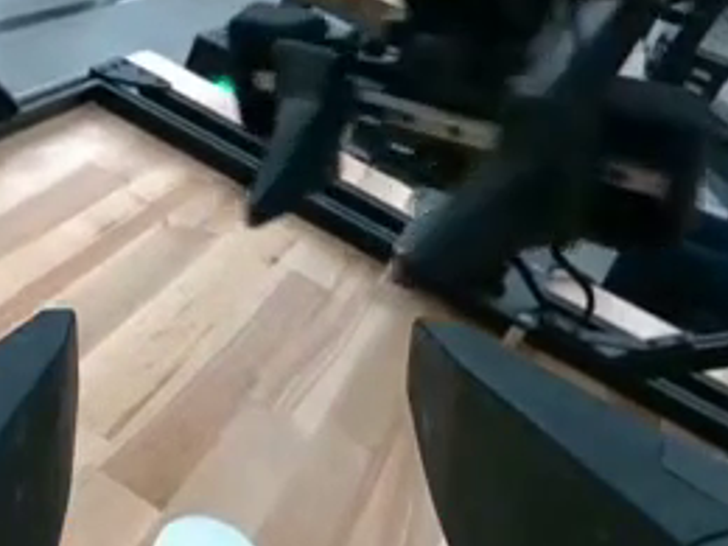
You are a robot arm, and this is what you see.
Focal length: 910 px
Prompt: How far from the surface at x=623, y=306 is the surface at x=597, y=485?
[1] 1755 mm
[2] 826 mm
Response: 2

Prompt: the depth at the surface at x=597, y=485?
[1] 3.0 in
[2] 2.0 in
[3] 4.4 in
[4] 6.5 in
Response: 1

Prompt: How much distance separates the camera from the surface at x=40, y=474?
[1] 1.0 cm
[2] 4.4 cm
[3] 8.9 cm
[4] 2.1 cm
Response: 3

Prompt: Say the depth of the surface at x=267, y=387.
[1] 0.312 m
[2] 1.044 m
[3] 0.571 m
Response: 3

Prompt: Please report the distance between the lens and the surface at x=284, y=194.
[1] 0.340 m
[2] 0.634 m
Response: 1

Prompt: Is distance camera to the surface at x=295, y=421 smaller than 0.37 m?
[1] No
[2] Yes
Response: 1

